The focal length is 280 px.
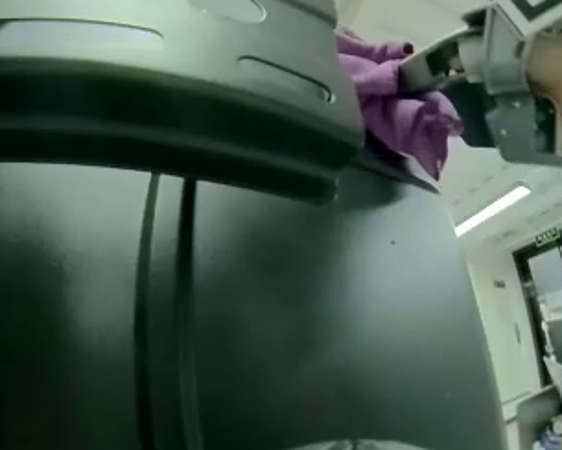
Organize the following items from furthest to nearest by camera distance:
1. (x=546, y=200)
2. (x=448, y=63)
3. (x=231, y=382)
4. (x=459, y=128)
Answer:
(x=546, y=200), (x=459, y=128), (x=448, y=63), (x=231, y=382)

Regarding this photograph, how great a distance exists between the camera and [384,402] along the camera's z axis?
129mm

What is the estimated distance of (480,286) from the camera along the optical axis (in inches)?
124.30

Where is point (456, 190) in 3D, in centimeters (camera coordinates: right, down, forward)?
(187.8, -46.9, 275.4)

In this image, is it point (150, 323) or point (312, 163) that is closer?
point (312, 163)

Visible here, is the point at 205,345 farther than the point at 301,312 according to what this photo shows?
No

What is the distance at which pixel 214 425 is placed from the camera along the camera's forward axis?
0.099 meters

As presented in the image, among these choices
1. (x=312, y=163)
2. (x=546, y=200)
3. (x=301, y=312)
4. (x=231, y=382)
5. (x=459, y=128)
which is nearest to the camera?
(x=312, y=163)

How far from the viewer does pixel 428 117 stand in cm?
21.3

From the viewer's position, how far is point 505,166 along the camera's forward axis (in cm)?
231.2

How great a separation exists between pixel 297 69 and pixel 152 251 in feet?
0.321

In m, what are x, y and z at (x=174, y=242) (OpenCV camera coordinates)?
(-0.052, 0.007, 0.138)

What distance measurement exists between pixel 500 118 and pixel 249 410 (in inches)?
9.30

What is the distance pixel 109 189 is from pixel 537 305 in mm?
5072

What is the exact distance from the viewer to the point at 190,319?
0.120m

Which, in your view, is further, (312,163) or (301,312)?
(301,312)

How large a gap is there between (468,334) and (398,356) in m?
0.092

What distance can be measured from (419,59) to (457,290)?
0.637 ft

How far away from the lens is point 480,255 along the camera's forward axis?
343.2 cm

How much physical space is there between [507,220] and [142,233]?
4.491 m

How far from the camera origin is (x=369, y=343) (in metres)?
0.146

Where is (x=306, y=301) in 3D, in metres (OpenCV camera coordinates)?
(0.013, 0.041, 0.147)

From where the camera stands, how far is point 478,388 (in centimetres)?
16.1
